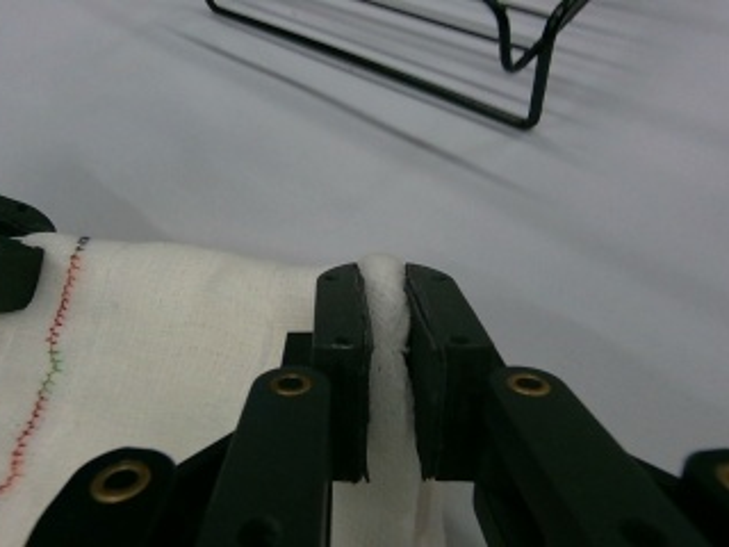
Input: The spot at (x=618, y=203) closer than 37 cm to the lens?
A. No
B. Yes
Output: B
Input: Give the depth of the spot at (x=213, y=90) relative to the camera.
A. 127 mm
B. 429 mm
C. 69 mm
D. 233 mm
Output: D
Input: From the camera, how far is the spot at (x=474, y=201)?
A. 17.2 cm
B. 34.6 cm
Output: A
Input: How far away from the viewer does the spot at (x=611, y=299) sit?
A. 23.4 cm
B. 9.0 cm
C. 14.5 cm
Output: C
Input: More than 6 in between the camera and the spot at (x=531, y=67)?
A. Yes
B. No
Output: A
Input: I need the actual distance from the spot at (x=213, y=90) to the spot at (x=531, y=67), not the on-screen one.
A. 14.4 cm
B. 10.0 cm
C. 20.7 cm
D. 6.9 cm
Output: A
